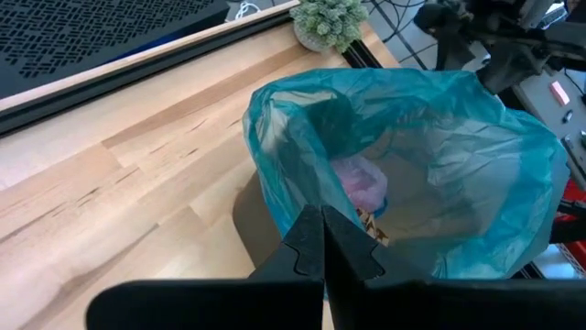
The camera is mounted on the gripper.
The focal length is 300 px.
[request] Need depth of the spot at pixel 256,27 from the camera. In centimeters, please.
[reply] about 57.8 centimetres
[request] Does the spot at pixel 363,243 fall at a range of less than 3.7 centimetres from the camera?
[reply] nope
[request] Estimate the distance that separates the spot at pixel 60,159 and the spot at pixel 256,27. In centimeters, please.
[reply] about 40.4 centimetres
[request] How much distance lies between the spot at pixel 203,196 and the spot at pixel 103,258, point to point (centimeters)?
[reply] about 13.9 centimetres
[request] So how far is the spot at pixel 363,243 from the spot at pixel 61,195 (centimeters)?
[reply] about 39.4 centimetres
